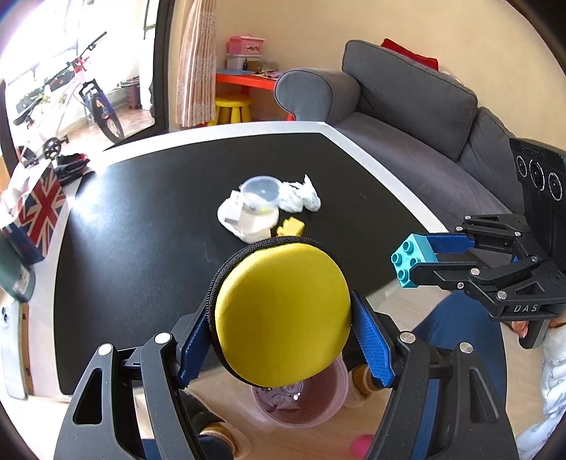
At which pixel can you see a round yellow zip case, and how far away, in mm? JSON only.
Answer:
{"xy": [283, 318], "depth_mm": 88}

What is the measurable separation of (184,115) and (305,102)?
0.913m

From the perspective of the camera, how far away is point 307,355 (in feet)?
0.304

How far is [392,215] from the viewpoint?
0.376 metres

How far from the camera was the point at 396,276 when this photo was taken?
0.282 metres

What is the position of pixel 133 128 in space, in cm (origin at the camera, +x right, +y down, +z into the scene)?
(-129.0, -94.8, 133.7)

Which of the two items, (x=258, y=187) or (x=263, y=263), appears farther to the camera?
(x=258, y=187)

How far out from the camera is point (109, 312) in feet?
0.580

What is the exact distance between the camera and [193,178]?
346 mm

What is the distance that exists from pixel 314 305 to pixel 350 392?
578 millimetres

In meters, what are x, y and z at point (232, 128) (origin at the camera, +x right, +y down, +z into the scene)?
(-0.139, -0.293, 0.505)

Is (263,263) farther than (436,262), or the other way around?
(436,262)

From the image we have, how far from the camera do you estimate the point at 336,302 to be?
100 millimetres

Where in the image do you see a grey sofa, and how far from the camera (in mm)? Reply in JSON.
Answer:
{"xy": [407, 124], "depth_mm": 894}

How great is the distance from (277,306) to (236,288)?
19 millimetres

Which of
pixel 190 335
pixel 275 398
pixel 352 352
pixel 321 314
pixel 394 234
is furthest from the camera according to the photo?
pixel 352 352

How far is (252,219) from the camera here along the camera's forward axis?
28.2cm

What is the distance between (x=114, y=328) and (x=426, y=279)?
0.298 m

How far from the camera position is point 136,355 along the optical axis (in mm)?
64
